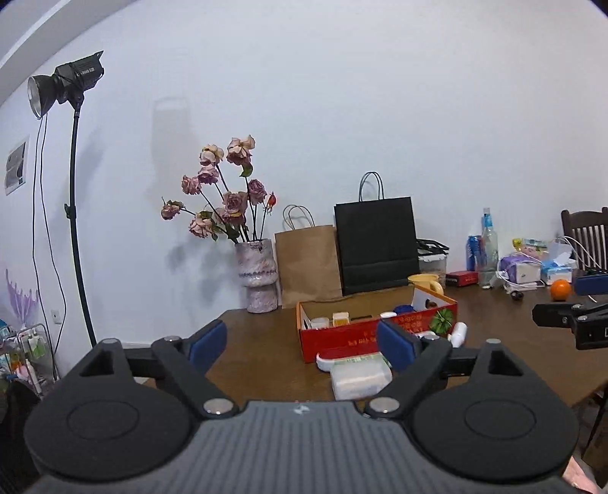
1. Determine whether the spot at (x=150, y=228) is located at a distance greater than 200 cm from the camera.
nope
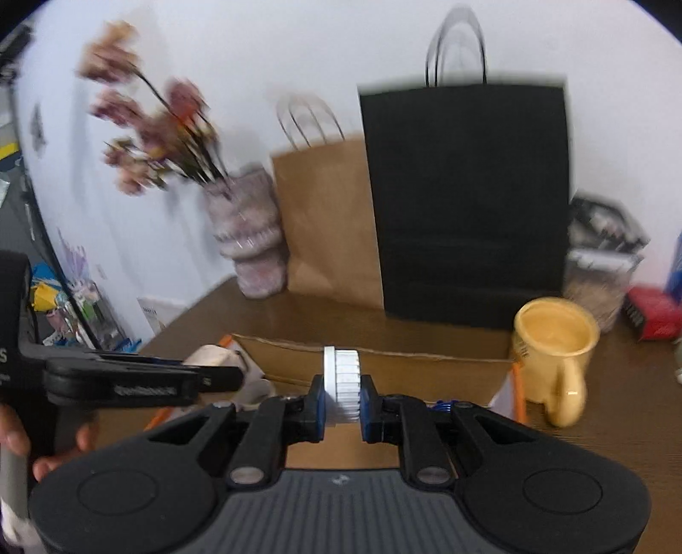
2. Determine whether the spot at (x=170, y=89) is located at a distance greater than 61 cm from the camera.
nope
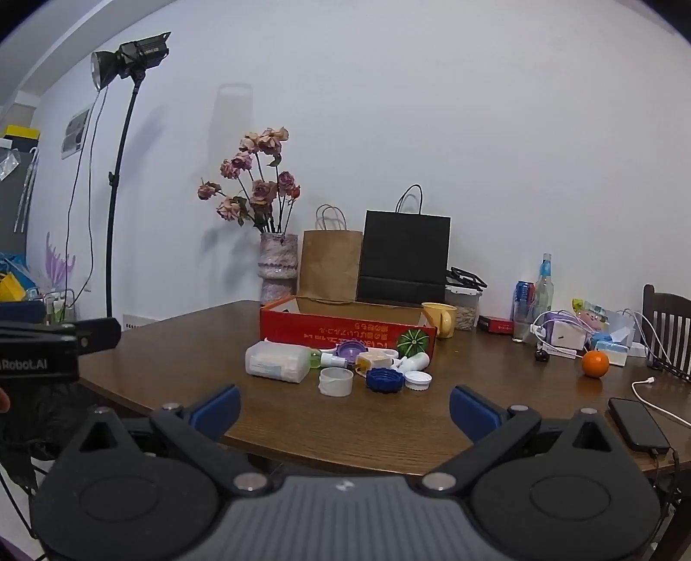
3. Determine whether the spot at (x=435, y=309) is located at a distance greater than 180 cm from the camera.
nope
